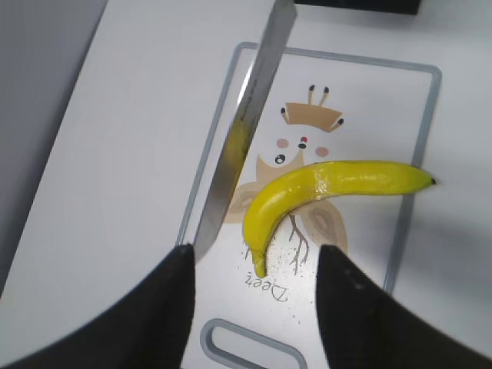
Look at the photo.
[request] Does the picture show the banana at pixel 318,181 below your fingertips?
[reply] No.
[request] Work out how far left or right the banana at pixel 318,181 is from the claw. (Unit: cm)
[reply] Right 6.4 cm.
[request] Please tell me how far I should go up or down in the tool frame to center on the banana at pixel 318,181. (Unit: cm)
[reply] Down 5.9 cm.
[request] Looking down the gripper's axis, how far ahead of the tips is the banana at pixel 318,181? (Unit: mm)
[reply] Around 231 mm.
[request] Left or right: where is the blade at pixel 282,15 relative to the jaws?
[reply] Right.
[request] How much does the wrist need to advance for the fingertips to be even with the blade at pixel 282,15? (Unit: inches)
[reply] Around 14.5 in.
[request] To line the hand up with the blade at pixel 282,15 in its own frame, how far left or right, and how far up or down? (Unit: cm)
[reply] Right 3.5 cm, up 9.0 cm.
